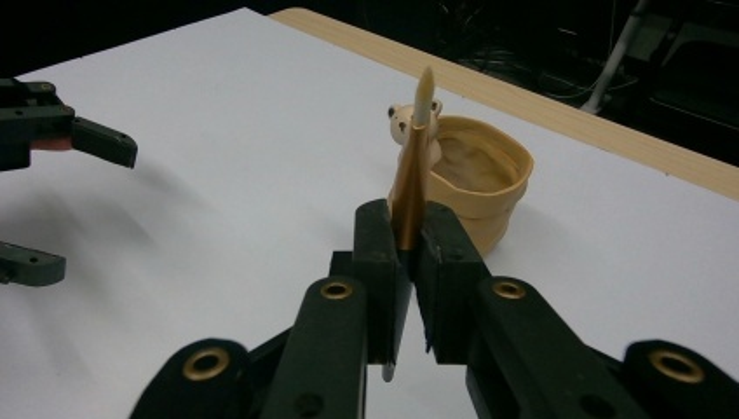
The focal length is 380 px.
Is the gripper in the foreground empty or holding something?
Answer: Holding something
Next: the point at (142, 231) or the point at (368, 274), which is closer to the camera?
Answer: point at (368, 274)
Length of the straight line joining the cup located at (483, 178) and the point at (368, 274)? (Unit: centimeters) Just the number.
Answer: 21.1
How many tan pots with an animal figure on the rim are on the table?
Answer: One
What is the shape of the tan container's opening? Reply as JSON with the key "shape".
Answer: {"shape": "round"}
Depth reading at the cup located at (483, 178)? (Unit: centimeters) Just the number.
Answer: 26.6
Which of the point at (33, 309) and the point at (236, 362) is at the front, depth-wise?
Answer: point at (236, 362)
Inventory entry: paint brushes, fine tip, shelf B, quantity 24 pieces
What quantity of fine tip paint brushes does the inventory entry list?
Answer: 24 pieces
